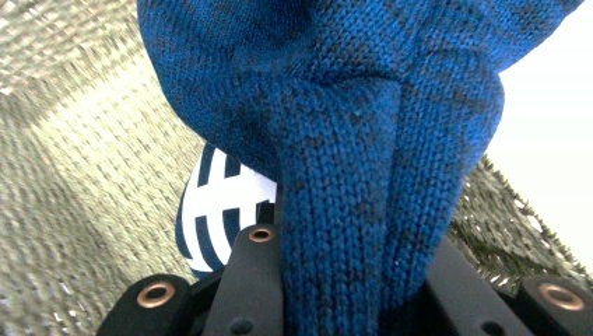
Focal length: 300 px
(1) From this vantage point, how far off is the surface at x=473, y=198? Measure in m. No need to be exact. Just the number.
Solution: 0.20
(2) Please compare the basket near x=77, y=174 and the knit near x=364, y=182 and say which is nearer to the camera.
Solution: knit
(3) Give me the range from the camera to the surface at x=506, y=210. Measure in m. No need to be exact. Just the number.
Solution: 0.18
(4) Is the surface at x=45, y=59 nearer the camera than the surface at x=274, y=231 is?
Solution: Nope.
